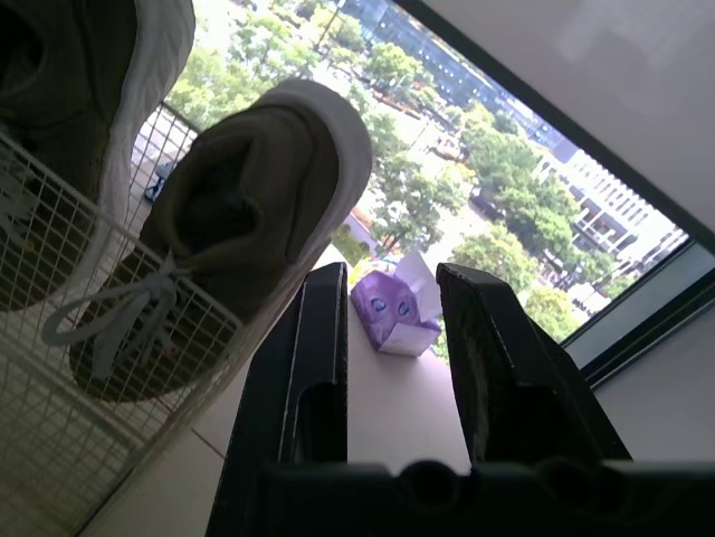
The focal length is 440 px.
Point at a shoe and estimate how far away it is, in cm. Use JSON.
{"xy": [244, 217], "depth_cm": 23.1}
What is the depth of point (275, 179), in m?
0.21
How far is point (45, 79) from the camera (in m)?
0.24
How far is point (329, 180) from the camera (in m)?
0.24
